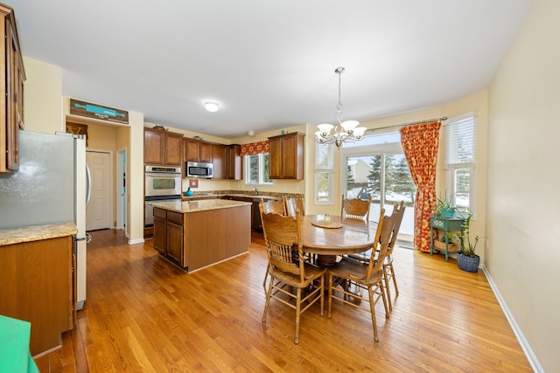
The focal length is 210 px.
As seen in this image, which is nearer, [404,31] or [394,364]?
[394,364]

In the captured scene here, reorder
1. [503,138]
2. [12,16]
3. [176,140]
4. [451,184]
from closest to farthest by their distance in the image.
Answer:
[12,16], [503,138], [451,184], [176,140]

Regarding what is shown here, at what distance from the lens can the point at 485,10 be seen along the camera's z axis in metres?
1.63

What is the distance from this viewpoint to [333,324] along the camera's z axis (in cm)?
190

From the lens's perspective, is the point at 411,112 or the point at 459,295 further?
the point at 411,112

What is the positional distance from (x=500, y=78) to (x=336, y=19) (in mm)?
2187

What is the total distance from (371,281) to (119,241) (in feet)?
15.2

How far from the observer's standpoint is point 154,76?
2705 millimetres

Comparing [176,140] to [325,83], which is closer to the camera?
[325,83]

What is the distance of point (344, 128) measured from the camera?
2432 mm

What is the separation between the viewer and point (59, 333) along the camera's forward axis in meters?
1.58

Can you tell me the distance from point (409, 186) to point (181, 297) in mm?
4062

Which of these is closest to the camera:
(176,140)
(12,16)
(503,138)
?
(12,16)

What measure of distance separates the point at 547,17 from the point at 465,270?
9.40 feet

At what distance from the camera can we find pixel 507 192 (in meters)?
2.12

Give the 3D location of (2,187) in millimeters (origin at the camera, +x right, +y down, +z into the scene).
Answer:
(-2136, 7, 1652)

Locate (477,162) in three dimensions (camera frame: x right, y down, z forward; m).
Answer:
(2.86, -0.35, 3.11)

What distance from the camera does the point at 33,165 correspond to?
1.75m

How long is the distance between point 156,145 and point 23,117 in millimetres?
2368

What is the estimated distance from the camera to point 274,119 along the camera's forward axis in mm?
4520

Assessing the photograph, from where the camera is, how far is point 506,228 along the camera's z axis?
217 centimetres

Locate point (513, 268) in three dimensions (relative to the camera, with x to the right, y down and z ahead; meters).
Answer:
(2.10, 0.74, 1.94)

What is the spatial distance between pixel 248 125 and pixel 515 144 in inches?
169
